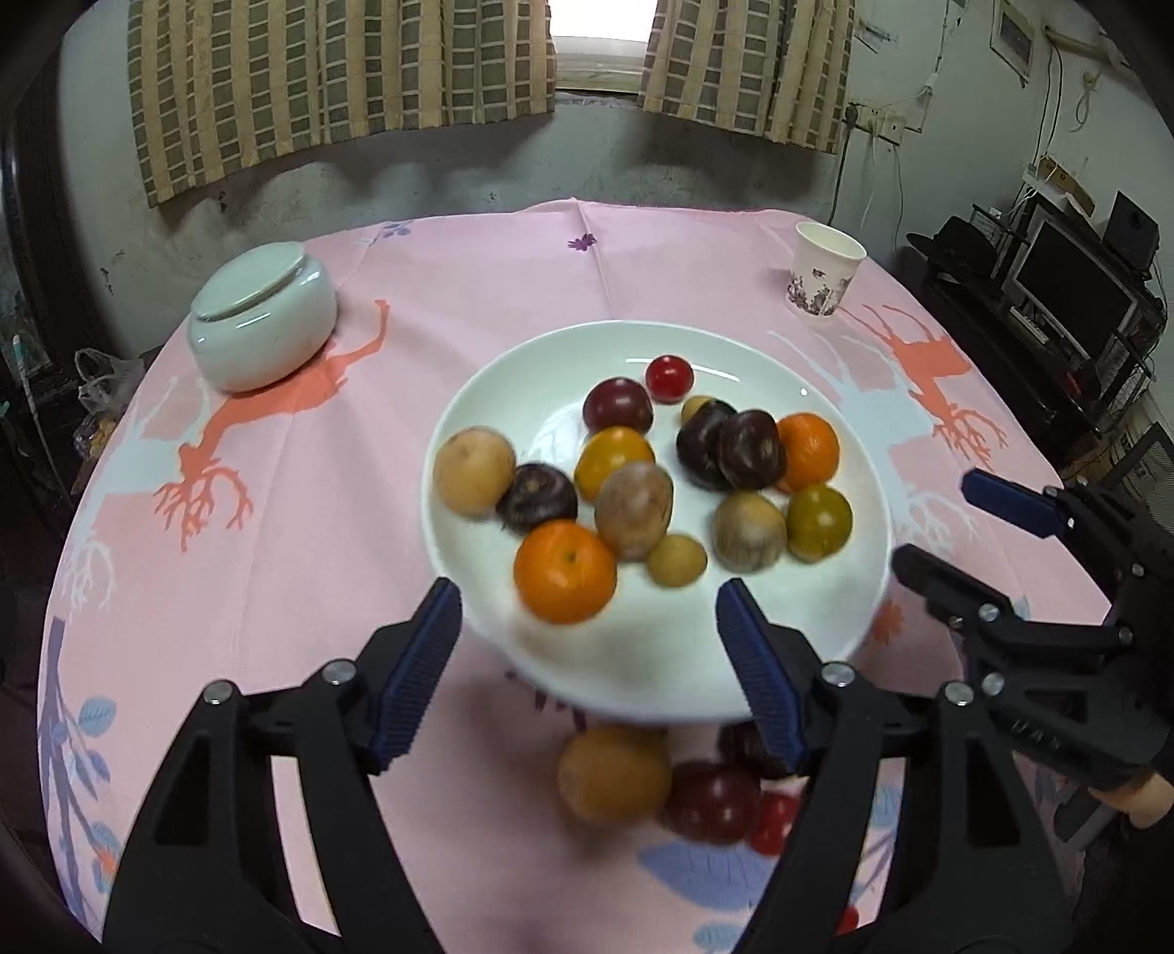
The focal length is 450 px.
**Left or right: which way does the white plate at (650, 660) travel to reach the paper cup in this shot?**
Right.

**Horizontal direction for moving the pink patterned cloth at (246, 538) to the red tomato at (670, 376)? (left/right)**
Right.

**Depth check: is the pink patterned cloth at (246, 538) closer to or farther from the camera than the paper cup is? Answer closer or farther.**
Closer.

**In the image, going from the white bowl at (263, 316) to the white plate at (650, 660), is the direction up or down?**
Down.

